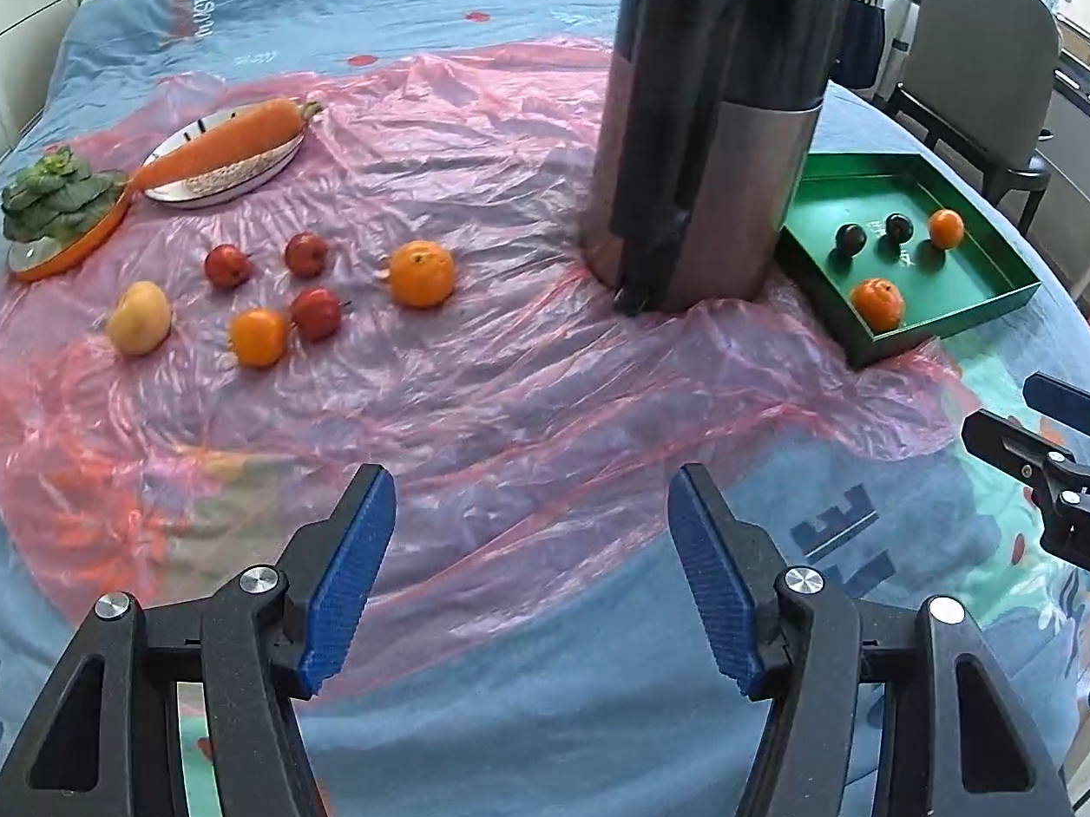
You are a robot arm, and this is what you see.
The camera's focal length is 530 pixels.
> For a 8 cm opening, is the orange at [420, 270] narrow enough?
yes
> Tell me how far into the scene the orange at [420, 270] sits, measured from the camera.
about 33.1 cm
